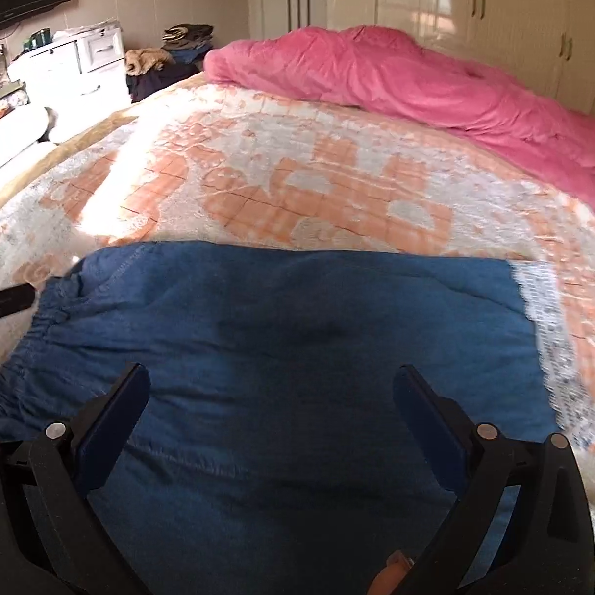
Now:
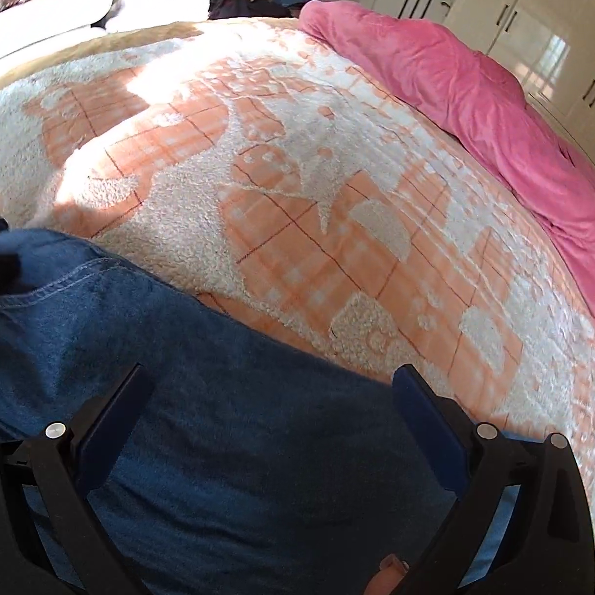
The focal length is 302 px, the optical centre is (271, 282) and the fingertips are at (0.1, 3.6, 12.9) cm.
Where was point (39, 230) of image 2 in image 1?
[100, 250]
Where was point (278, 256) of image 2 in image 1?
[247, 217]
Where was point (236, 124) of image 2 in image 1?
[194, 164]
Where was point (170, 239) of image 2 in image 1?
[182, 229]
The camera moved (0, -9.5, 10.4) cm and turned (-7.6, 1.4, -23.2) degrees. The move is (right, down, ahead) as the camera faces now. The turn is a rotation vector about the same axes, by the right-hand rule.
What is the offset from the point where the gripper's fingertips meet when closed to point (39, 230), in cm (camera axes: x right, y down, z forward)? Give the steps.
In image 1: (100, 250)
Lens distortion: too large to triangulate
Depth ≈ 13.2 cm
Right of the camera ≈ -13.2 cm
Down from the camera ≈ -3.0 cm
From the fingertips = (right, down, depth) - fingertips = (-13.2, -3.0, 13.2) - (0.1, 3.6, 12.9) = (-13.3, -6.6, 0.3) cm
Between the fingers? no
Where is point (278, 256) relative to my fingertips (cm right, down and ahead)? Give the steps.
In image 1: (247, 217)
Lens distortion: small
Corrected for the turn = (247, 217) rotated by (7.6, -1.4, 23.2) degrees = (276, 169)
Parallax in y = 169 - 256 = -87 px
Pixels from centre = 169 - 282 = -113 px
Depth = (focal length × move down - pixels from centre × move ahead) / parallax = (302 × (-9.5) - (-113) × 10.4) / (-87) = (-2869 - (-1175.2)) / (-87) = -1693.8 / (-87) = 19.5 cm
Right of the camera = (x - centre x) × depth / focal length = (278 - 271) × 19.5 / 302 = 0.5 cm
Down from the camera = (y - centre y) × depth / focal length = (256 - 282) × 19.5 / 302 = -1.7 cm
From the fingertips = (right, down, depth) - fingertips = (0.5, -1.7, 19.5) - (0.1, 3.6, 12.9) = (0.4, -5.3, 6.6) cm
Between the fingers? no
